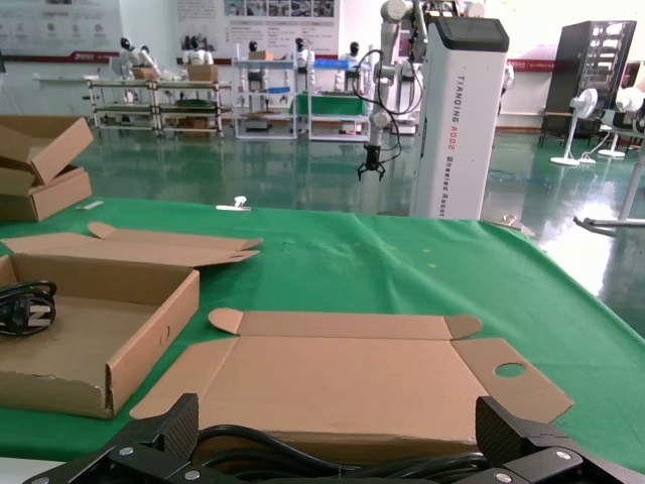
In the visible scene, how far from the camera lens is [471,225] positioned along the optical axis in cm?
74.8

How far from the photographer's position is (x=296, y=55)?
4190 millimetres

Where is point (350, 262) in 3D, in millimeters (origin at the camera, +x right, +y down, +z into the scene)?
(39, 29, 592)

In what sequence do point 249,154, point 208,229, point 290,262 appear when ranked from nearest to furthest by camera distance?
point 290,262 < point 208,229 < point 249,154

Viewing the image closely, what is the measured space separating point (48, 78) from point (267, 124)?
2798 mm

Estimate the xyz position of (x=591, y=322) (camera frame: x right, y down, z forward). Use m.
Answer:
(0.316, 0.093, 0.463)

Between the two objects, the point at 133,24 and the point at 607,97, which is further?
the point at 133,24

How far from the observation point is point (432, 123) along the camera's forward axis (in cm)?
149.8

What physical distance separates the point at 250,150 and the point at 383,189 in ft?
5.42

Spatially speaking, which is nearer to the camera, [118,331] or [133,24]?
[118,331]

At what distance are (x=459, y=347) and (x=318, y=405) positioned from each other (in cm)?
16.8

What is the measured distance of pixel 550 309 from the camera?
0.49 metres

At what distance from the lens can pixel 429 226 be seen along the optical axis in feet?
2.42

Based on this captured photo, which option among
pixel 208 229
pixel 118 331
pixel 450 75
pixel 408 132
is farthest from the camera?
pixel 408 132

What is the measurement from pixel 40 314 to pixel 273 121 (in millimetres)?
4486

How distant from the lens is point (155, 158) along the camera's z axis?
356.1 centimetres

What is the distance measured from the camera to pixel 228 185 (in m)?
2.90

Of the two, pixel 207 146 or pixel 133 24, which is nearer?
pixel 207 146

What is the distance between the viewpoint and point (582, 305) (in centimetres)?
49.8

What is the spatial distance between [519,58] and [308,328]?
511.0 centimetres

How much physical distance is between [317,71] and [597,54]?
2.89 meters

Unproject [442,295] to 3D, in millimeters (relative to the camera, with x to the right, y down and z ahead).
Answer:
(152, 67, 506)

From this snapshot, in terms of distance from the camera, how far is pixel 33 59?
477.1 centimetres
